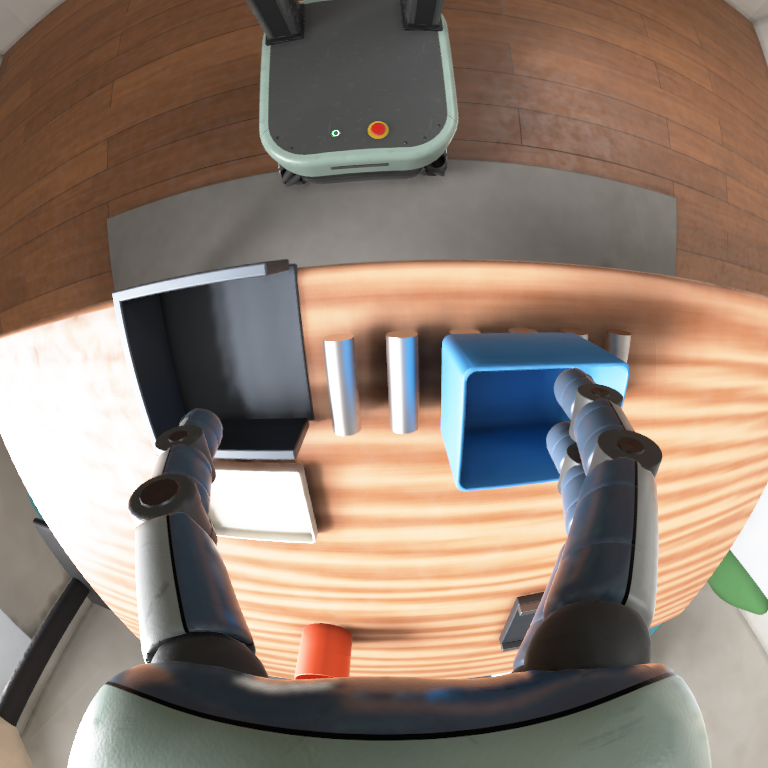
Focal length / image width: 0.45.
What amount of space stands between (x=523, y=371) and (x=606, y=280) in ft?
0.442

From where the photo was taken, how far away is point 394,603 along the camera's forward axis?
458mm

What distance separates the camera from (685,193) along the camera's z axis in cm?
86.5

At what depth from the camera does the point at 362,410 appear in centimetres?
33.1

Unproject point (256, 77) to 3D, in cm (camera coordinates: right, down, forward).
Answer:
(-42.2, -101.3, 77.4)

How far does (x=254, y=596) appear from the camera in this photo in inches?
18.22

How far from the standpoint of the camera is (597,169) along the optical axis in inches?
34.58

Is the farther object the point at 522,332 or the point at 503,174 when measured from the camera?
the point at 503,174

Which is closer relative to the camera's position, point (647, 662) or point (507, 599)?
point (647, 662)

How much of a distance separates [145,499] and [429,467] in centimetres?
31.2

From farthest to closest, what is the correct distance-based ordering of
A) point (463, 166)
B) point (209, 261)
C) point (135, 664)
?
point (135, 664), point (209, 261), point (463, 166)

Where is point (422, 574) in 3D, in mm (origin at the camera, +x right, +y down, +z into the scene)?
(53, 263, 428)

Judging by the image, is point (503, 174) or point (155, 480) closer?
point (155, 480)

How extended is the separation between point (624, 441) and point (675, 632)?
2.579 metres

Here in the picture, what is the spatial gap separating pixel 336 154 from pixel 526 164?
2.085 feet

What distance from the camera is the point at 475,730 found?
1.9 centimetres

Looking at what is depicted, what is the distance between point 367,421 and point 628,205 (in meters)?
1.245

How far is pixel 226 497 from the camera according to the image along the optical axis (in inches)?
14.75

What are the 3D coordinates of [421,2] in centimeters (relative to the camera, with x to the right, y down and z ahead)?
(8.4, -85.3, 43.1)

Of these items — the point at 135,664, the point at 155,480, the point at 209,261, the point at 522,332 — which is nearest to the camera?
the point at 155,480

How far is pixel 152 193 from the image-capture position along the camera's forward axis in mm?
912

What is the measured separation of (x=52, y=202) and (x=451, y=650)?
6.873ft

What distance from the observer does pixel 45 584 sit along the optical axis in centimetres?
117.9
